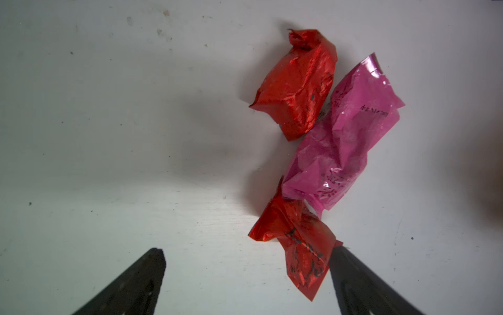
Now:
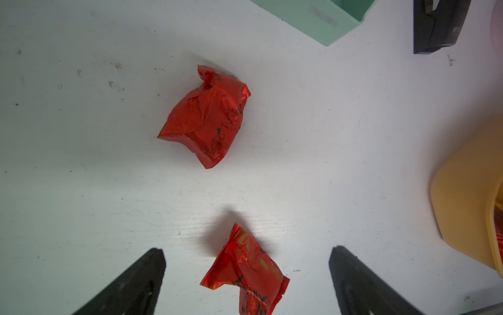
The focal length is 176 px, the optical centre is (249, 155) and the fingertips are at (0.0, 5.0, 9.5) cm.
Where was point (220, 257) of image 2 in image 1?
[267, 210]
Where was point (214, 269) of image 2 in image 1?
[262, 222]
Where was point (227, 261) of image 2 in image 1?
[276, 214]
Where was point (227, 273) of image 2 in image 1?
[278, 225]
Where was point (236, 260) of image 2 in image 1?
[286, 213]
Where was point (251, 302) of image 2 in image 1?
[303, 260]
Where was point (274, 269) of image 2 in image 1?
[326, 231]
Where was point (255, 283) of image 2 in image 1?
[309, 238]
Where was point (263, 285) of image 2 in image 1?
[317, 242]
